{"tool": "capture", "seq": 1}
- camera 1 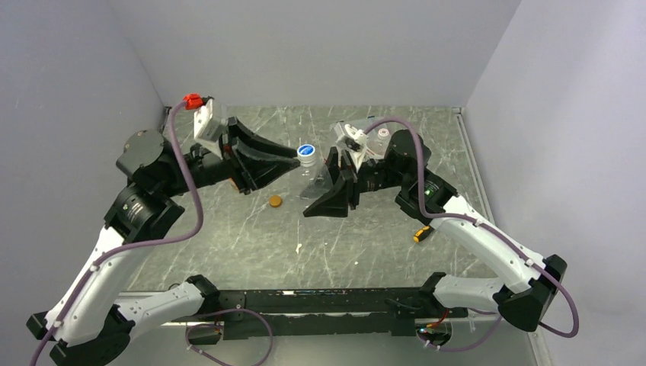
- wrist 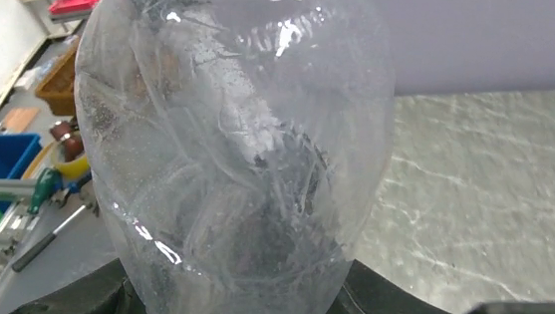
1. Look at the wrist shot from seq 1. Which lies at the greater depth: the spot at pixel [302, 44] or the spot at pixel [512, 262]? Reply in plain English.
In terms of distance to the camera, between the spot at pixel [302, 44] and the spot at pixel [512, 262] the larger belongs to the spot at pixel [512, 262].
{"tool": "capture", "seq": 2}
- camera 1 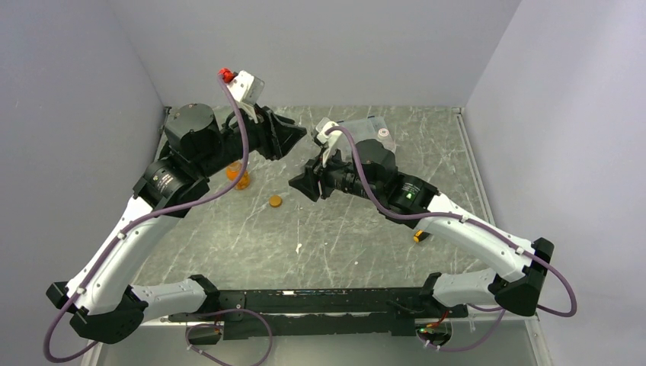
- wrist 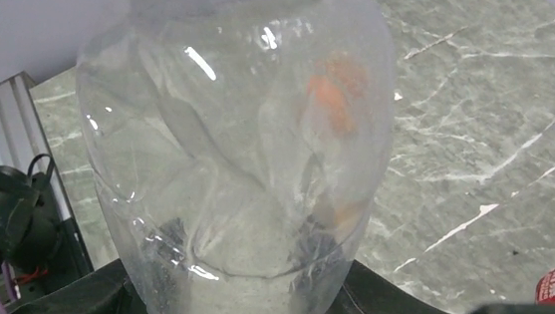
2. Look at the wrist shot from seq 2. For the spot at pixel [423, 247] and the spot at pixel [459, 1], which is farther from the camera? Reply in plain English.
For the spot at pixel [423, 247] versus the spot at pixel [459, 1], the deeper object is the spot at pixel [459, 1].
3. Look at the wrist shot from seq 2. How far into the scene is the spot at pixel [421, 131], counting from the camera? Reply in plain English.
The depth of the spot at pixel [421, 131] is 54.4 cm.
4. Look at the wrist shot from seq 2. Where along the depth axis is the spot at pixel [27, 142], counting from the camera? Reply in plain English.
The range from the camera to the spot at pixel [27, 142] is 59.5 cm.
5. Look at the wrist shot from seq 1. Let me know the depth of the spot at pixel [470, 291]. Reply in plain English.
The depth at the spot at pixel [470, 291] is 50.3 cm.
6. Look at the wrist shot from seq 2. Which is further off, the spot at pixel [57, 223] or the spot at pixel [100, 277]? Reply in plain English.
Of the spot at pixel [57, 223] and the spot at pixel [100, 277], the camera is farther from the spot at pixel [57, 223].
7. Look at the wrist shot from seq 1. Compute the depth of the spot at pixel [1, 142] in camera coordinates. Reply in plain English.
The depth at the spot at pixel [1, 142] is 158.0 cm.
